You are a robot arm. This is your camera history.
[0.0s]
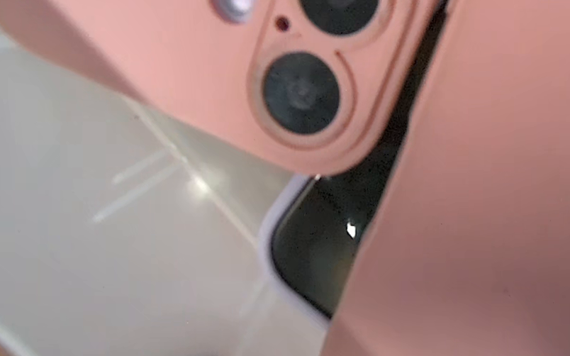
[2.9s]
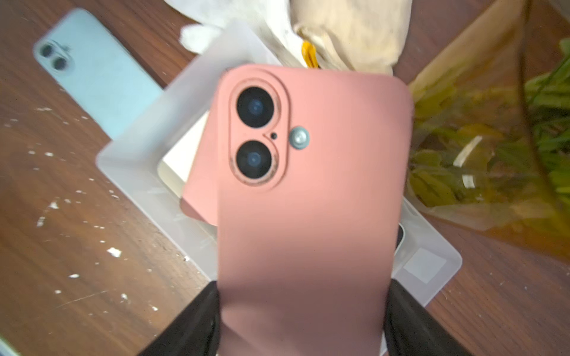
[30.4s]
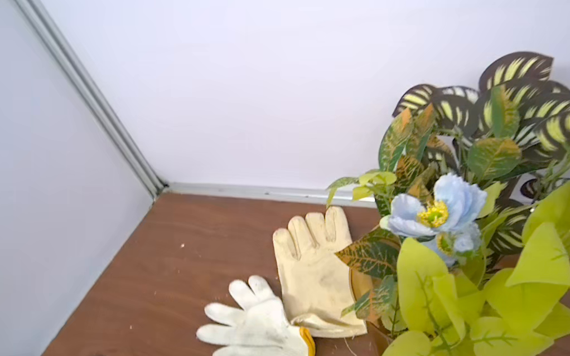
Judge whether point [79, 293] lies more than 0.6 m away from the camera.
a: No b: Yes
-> b: Yes
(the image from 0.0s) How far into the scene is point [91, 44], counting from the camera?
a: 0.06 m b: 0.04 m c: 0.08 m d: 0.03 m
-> c: 0.08 m
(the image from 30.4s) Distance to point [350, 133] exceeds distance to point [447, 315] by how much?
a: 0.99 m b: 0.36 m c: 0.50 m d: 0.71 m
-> b: 0.36 m
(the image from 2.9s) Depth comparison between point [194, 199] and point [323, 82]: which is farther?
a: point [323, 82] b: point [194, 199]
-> b: point [194, 199]
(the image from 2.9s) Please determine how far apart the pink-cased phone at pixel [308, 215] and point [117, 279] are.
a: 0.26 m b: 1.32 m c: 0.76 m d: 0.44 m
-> a: 0.26 m
